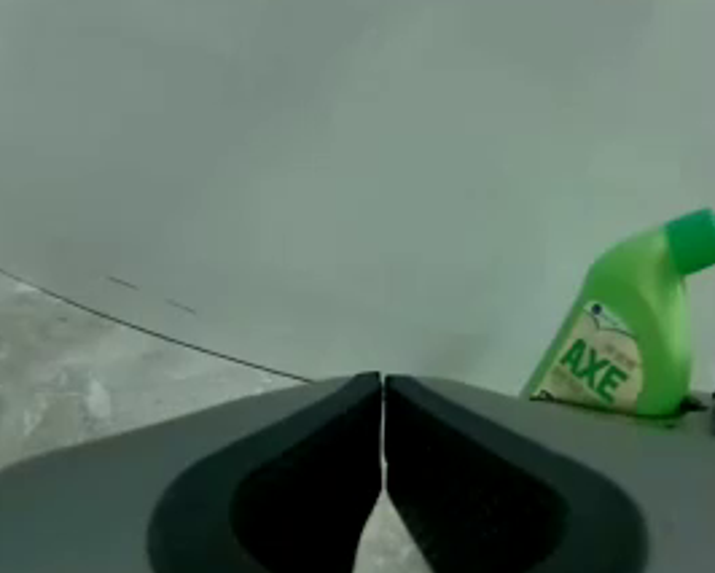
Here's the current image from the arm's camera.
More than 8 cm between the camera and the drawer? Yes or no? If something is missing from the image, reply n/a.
n/a
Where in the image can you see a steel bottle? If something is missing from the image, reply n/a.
n/a
